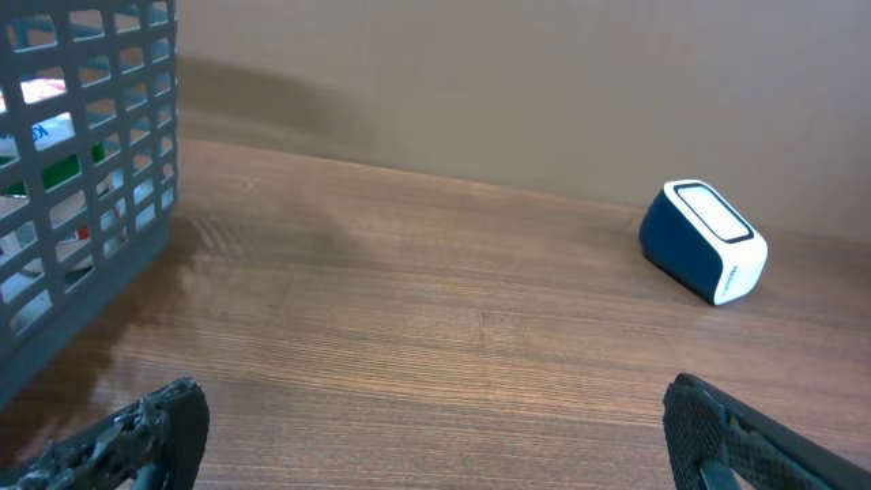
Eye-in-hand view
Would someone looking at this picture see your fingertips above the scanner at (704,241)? No.
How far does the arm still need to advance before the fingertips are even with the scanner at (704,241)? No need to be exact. Around 33cm to go.
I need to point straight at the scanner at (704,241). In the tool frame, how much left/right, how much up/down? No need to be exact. Move the gripper 27cm to the right and 12cm down.
